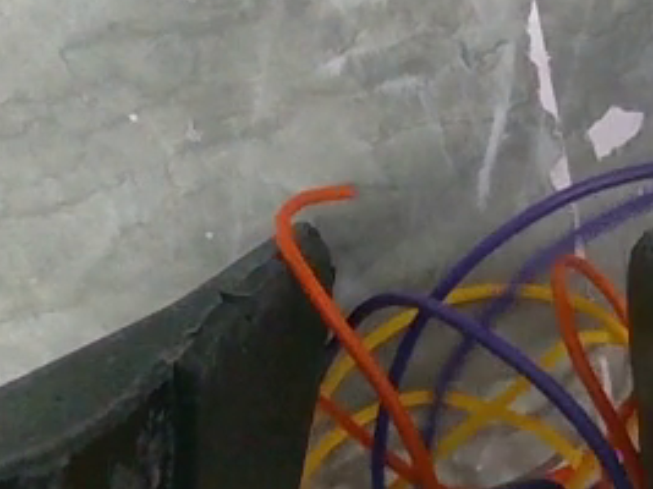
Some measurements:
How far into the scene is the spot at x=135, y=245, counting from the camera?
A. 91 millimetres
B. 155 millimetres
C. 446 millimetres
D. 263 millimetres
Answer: B
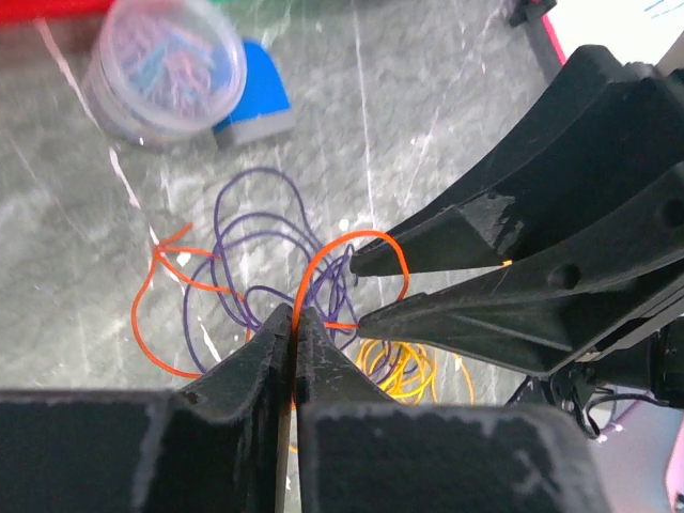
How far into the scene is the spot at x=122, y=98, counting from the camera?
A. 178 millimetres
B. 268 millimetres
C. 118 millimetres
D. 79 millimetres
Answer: A
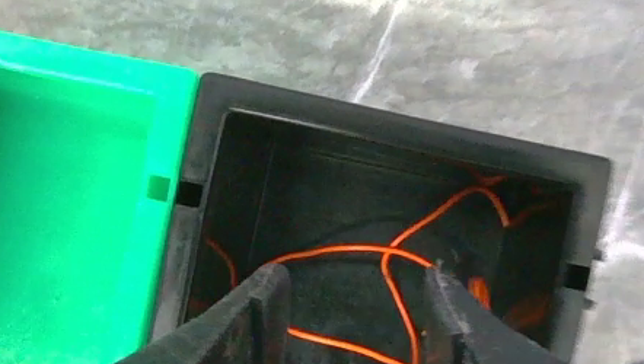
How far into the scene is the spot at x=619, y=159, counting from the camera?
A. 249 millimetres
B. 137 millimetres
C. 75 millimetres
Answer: A
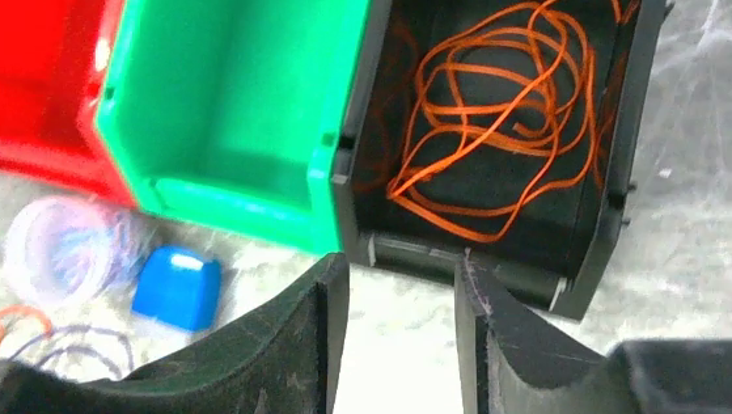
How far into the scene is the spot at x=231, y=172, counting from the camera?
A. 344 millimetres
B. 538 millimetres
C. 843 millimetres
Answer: A
